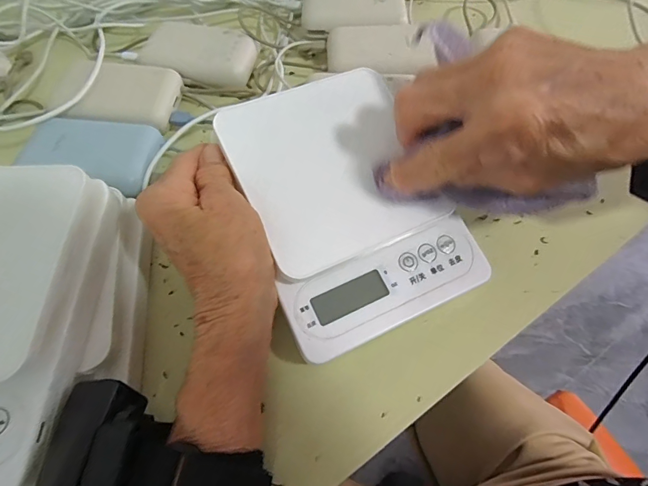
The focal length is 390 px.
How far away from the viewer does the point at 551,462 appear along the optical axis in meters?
0.401

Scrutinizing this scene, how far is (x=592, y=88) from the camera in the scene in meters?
0.172

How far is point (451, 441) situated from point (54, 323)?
0.442m

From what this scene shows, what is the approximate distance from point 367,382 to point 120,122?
0.278 m

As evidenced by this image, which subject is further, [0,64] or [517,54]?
[0,64]

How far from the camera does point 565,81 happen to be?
0.172 metres

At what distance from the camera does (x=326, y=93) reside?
0.875 ft

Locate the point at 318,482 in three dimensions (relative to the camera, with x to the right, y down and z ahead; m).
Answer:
(-0.003, 0.132, 0.212)

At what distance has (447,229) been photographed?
0.841 feet

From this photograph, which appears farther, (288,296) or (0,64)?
(0,64)

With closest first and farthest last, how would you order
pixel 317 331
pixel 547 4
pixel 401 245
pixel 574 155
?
pixel 574 155
pixel 317 331
pixel 401 245
pixel 547 4

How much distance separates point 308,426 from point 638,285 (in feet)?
3.966

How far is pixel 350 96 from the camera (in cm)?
26.8

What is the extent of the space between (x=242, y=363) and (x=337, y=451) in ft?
0.265

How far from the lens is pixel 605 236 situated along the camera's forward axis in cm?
28.0

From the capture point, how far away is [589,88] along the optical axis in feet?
0.565

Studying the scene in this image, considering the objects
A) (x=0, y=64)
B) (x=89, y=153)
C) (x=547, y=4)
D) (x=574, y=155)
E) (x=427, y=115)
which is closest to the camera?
(x=574, y=155)

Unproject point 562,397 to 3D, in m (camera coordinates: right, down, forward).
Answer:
(0.342, 0.221, 0.551)

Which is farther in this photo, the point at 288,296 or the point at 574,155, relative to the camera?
the point at 288,296

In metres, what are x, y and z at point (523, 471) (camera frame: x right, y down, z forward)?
(0.207, 0.236, 0.398)

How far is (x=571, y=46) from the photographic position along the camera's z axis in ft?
0.606

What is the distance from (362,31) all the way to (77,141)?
0.874ft

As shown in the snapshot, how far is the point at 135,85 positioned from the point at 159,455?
290 mm
